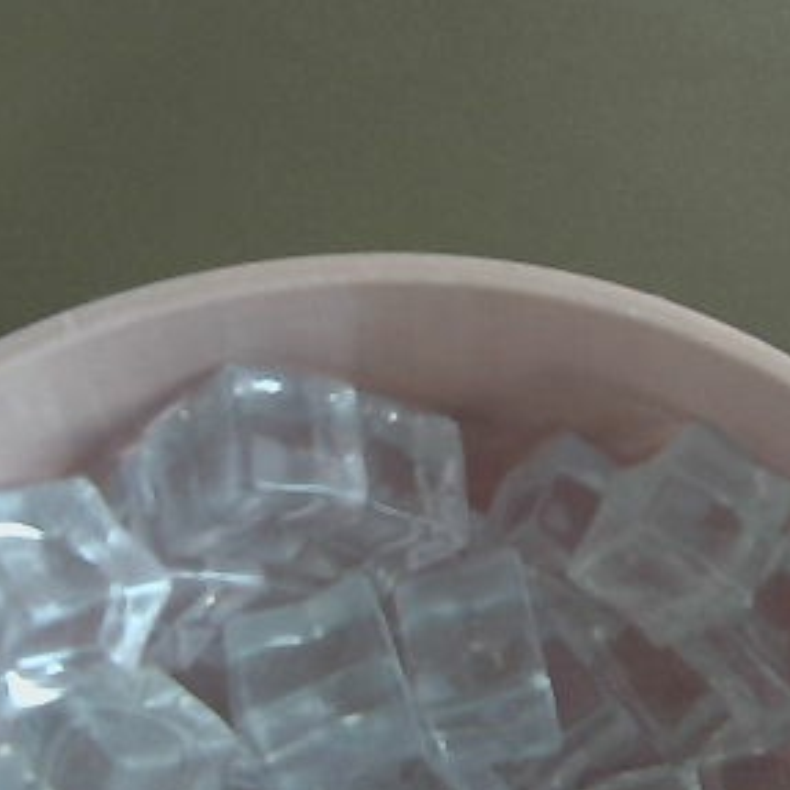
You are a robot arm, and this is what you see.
Would a 1 cm slot accommodate the ice at (675, 551) widthwise? Yes or no?
Answer:
no
Please tell me the depth of the ice at (675, 551) as seen from the camera. A rough figure will do.
Answer:
Estimated at 18 cm.
